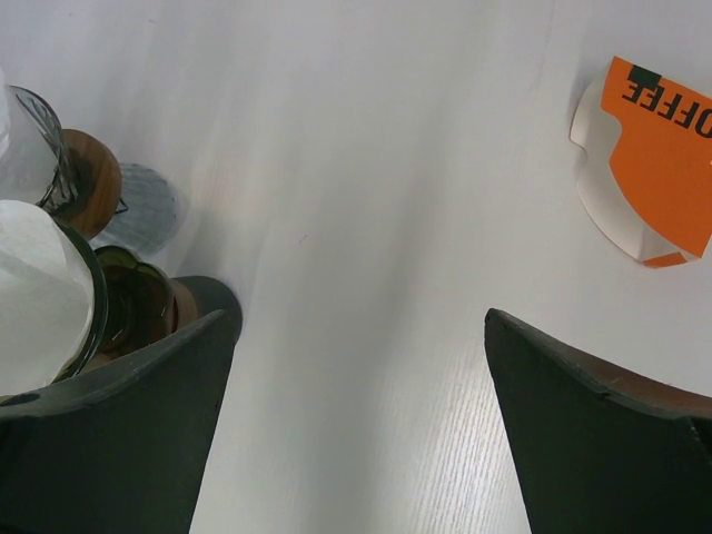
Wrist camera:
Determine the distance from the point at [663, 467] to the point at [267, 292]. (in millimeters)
About 384 mm.
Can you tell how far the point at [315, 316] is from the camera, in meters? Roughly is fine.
About 0.41 m.
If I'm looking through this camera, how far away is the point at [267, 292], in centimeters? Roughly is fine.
About 42 cm.
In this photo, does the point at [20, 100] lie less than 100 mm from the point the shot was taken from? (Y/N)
N.
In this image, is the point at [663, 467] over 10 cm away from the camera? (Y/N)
N.
